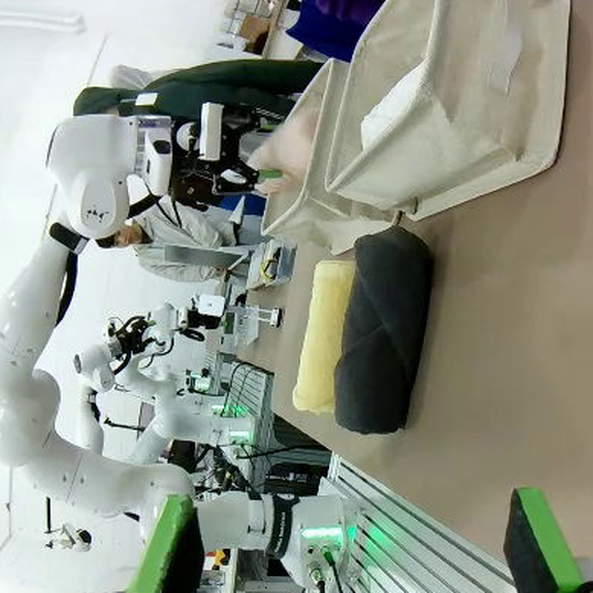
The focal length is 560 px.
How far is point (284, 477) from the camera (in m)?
2.148
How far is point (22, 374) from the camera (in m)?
0.751
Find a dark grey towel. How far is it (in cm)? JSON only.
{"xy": [386, 311], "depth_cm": 56.2}
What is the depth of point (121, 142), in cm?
66.7
